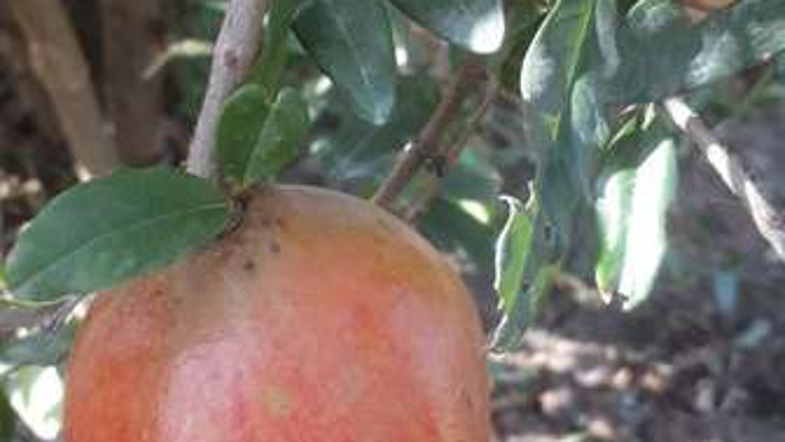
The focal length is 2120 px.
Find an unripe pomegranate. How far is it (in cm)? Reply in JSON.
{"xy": [286, 417], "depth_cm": 38.1}
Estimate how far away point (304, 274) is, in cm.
38.8
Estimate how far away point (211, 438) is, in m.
0.38
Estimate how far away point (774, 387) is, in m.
0.86
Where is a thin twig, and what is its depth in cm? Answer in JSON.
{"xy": [468, 68], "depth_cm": 47.5}
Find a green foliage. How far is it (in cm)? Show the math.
Position in the image: (113, 232)
Edges: (5, 272), (220, 195)
Apparent size = √((220 − 5)² + (272 − 195)²) = 228 px
Physical size ≈ 4.1 cm
Depth = focal length × physical size ÷ apparent size = 2120 × 4.1 ÷ 228 = 38.1 cm
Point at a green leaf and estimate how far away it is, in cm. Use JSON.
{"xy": [554, 146], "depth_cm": 38.2}
